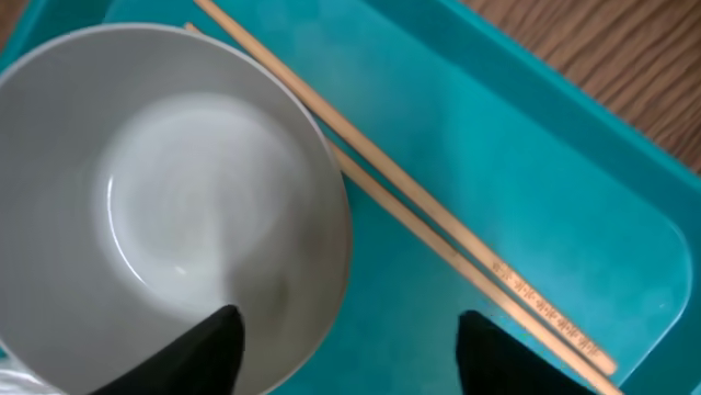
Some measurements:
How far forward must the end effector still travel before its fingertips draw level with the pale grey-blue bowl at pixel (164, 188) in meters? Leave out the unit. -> 0.067
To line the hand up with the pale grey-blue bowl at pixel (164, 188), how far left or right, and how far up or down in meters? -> 0.079 to the left / 0.010 up
